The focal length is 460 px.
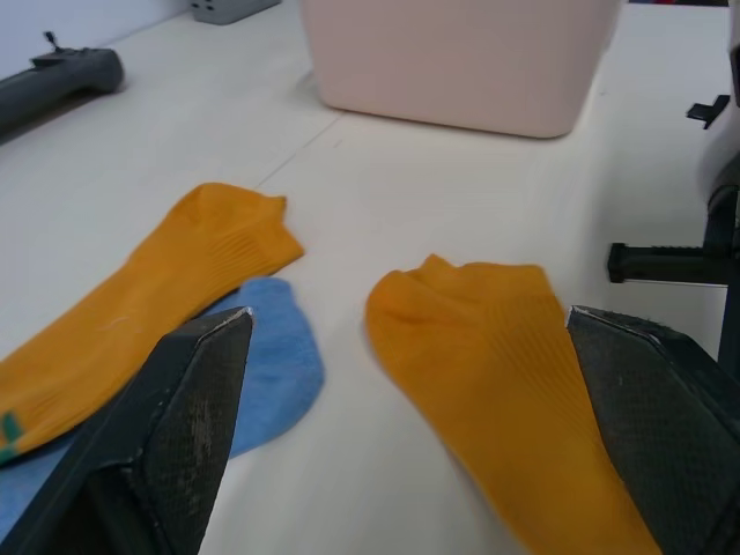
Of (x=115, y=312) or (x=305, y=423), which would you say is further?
(x=115, y=312)

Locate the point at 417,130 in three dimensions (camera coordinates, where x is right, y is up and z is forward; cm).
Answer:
(3.8, 11.4, 36.0)

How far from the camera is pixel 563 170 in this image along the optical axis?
30.9 centimetres

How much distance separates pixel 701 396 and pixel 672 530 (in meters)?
0.022

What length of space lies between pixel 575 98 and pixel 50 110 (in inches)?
18.13

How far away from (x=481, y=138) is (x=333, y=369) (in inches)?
8.86

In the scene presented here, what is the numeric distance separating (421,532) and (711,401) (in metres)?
0.121

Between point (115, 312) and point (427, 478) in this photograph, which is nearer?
point (427, 478)

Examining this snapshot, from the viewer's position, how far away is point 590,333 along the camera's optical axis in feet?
0.296

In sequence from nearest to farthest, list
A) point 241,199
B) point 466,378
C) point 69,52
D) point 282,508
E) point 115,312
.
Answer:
point 282,508 → point 466,378 → point 115,312 → point 241,199 → point 69,52

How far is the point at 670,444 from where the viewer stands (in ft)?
0.219

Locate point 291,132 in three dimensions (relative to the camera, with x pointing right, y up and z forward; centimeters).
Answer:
(-6.2, 11.4, 36.7)

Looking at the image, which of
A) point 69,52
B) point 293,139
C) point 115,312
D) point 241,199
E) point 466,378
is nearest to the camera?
point 466,378

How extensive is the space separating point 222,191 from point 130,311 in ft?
0.327

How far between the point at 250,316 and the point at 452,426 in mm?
112

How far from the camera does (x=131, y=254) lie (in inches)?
10.31

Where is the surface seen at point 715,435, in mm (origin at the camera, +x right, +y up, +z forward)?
(45, -21, 59)

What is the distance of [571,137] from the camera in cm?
33.9

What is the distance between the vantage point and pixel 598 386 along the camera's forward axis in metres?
0.088

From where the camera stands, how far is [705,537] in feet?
0.201

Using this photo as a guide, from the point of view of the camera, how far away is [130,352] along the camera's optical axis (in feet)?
0.680

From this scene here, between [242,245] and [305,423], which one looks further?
[242,245]

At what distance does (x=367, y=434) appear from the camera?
0.600 ft
